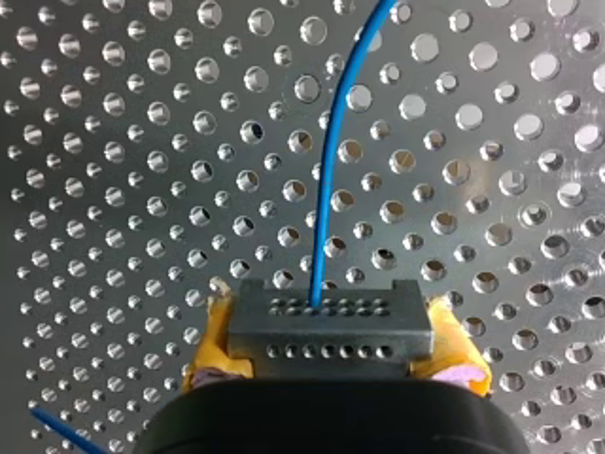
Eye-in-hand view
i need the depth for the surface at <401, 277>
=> That's 22.7 centimeters.
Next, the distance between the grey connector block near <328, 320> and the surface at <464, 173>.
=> Best guess: 11.1 centimeters.
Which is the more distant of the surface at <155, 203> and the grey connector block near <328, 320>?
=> It would be the surface at <155, 203>.
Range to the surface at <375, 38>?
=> Approximately 20.0 centimeters.
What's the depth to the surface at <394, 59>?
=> It's roughly 20.1 centimeters from the lens.
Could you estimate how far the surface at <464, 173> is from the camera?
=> It's 20.8 centimeters away.
